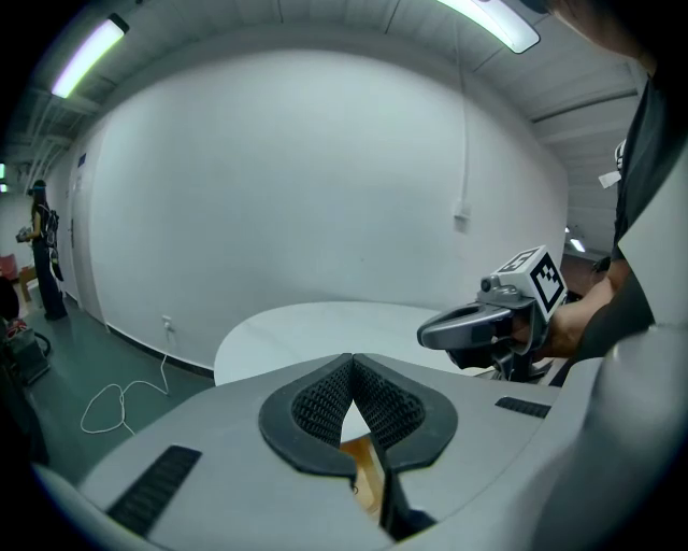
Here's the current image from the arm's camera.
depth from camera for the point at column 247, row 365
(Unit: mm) about 334mm
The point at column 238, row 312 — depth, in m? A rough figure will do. about 0.80m
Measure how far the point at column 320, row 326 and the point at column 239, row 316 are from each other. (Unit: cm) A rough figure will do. about 56cm
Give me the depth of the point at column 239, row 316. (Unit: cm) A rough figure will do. about 80cm
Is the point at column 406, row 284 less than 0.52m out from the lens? no
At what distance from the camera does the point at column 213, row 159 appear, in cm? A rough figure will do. about 59cm
